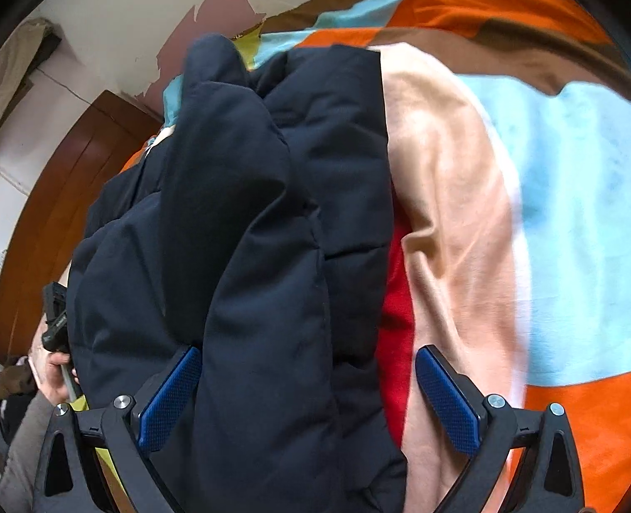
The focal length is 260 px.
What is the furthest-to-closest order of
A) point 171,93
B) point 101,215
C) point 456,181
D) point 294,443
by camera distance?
point 171,93
point 101,215
point 456,181
point 294,443

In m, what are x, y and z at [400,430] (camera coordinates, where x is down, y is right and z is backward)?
(0.076, 0.038, -0.089)

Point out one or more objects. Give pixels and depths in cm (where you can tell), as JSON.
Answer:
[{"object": "bedspread", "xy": [562, 192]}, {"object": "wooden headboard", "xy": [64, 201]}, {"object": "jacket", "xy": [251, 233], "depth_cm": 8.5}]

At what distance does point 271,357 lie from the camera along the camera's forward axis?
7.7 centimetres

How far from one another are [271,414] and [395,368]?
6.1 cm

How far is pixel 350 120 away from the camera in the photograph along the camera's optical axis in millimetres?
95

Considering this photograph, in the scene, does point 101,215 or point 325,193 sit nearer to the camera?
point 325,193

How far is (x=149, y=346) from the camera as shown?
110mm

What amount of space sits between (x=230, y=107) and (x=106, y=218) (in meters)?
0.24

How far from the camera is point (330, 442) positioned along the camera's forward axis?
0.237 ft

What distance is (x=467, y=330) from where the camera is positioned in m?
0.09

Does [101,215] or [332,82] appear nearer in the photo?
[332,82]

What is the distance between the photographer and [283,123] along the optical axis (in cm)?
10.7

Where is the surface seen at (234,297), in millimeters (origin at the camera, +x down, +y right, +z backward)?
(14, -28, -84)

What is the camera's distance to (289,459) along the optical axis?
0.210ft

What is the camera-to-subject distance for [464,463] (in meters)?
0.07

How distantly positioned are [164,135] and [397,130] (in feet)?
1.33

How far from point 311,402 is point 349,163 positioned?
0.09 m
